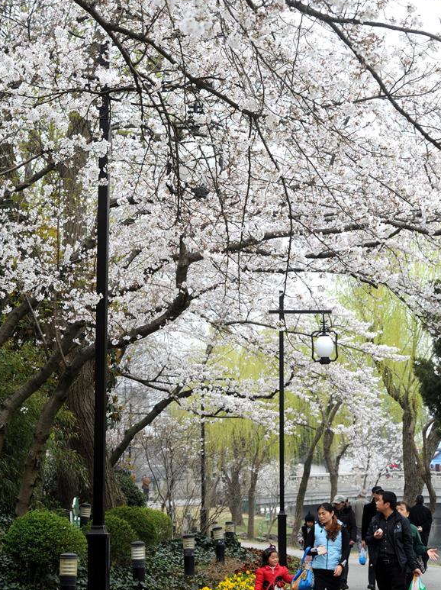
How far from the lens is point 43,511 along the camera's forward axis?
1153 centimetres

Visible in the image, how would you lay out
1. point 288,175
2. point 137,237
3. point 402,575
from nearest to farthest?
point 402,575, point 288,175, point 137,237

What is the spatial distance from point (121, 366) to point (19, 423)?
192 inches

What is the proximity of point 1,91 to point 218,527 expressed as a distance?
13204mm

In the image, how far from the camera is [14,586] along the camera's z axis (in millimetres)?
10511

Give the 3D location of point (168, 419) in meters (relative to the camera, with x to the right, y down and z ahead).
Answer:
(-1.98, 4.71, 30.51)

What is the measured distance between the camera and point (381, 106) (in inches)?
368

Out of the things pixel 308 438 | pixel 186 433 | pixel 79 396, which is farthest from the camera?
pixel 308 438

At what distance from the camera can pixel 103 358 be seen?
7.02 meters

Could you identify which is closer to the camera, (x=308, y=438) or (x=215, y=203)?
(x=215, y=203)

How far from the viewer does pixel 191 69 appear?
650 cm

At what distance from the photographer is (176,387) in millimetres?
18626

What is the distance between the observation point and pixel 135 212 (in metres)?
12.7

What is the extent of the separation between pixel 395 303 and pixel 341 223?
64.7 feet

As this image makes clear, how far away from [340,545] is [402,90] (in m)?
5.15

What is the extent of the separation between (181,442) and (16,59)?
21.4 meters

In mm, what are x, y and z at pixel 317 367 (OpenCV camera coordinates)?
(2297, 1724, 19153)

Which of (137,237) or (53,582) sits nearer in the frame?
(53,582)

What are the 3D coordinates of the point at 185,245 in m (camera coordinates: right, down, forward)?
(-0.52, -0.73, 11.73)

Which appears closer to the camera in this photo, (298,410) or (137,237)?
(137,237)

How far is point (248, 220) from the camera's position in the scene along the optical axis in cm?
1090

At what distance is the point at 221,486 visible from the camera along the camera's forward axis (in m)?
36.4

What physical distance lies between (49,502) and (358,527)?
692 cm
